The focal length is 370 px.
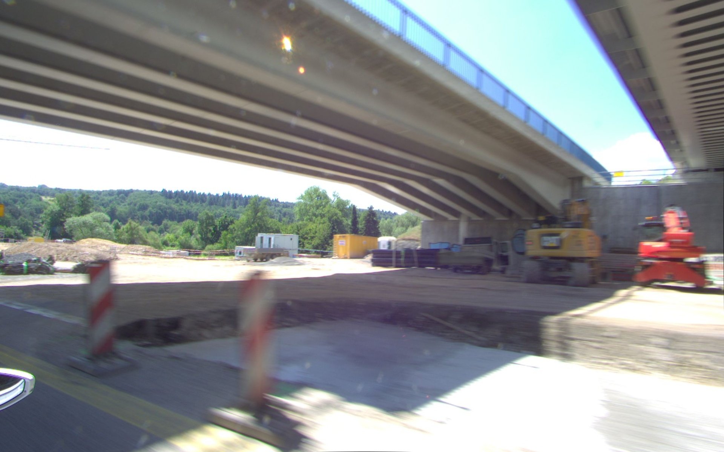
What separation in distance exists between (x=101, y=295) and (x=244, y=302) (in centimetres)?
523

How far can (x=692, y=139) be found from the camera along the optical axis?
18.6m

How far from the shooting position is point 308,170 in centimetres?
2219

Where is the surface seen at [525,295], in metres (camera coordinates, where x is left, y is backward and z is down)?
(-6.07, -13.77, 2.23)

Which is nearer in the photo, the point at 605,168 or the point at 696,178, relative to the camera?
the point at 696,178

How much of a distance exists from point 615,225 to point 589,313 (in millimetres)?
18715

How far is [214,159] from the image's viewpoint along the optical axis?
18345mm

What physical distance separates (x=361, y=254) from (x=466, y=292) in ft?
94.1

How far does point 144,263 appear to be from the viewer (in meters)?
30.7

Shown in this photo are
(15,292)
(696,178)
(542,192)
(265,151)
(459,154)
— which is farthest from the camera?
(696,178)

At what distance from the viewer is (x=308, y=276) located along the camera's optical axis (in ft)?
66.2

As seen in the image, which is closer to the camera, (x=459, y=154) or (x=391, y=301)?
(x=391, y=301)

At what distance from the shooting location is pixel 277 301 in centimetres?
992

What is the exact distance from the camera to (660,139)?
22148 mm

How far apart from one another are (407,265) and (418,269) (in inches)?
54.5

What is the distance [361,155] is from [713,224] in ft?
71.4

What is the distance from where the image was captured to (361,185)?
2545 centimetres

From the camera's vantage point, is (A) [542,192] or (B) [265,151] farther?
(A) [542,192]

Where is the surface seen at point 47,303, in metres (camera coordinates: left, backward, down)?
(7.03, -8.26, 1.52)

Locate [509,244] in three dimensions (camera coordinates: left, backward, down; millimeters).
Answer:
(-9292, -23407, 706)

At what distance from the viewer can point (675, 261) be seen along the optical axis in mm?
16441

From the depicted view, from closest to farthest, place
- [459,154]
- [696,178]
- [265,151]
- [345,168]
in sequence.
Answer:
1. [459,154]
2. [265,151]
3. [345,168]
4. [696,178]

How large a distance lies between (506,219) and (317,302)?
71.1ft
